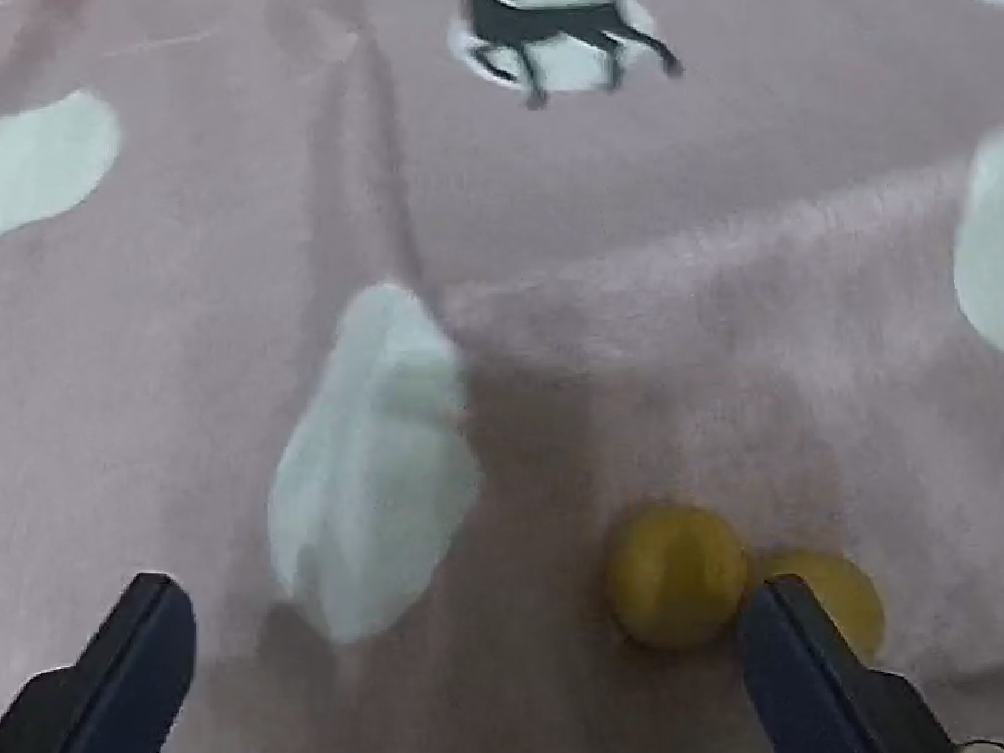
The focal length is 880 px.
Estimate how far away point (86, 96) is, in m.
0.294
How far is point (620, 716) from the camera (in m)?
0.151
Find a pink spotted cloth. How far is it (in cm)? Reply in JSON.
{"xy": [170, 229], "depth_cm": 24.6}
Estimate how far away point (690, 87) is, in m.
0.258
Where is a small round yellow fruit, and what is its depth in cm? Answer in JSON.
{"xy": [677, 563], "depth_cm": 15.2}
